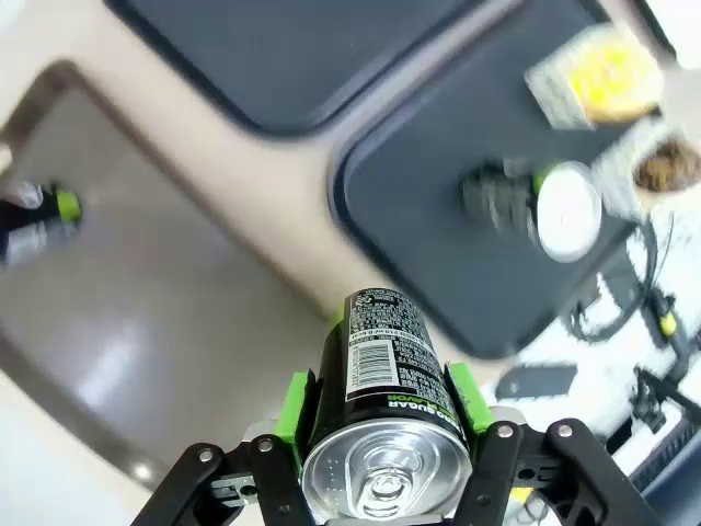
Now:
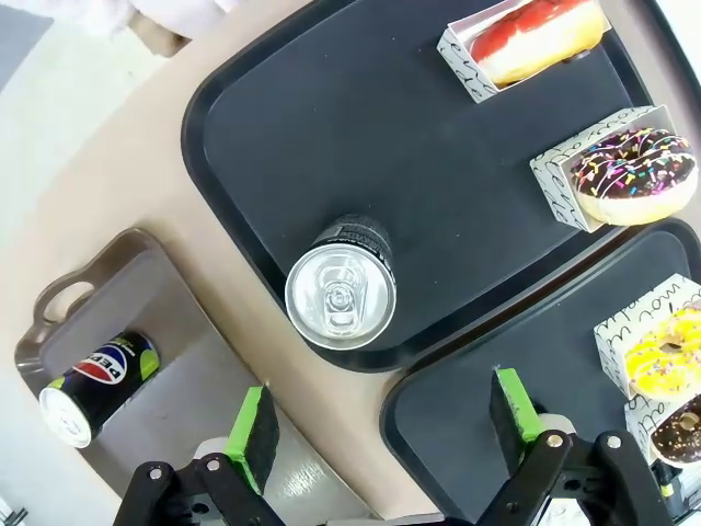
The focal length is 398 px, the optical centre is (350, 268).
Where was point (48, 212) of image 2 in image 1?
out of view
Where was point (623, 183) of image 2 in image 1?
out of view
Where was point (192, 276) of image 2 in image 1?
[109, 101]
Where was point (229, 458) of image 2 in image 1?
on the gripper
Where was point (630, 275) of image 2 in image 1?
[542, 30]
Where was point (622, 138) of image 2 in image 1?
out of view
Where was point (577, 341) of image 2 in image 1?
[514, 94]
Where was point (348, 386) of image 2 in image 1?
[287, 177]
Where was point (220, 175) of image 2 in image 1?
[134, 0]
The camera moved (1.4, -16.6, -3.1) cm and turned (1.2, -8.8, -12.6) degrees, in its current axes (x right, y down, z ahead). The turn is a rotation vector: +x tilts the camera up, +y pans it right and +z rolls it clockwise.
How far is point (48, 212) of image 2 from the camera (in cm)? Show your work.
Same point in image 1: out of view, so can't triangulate
Depth: about 30.3 cm
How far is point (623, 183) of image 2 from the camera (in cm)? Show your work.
Same point in image 1: out of view, so can't triangulate
Depth: about 19.1 cm
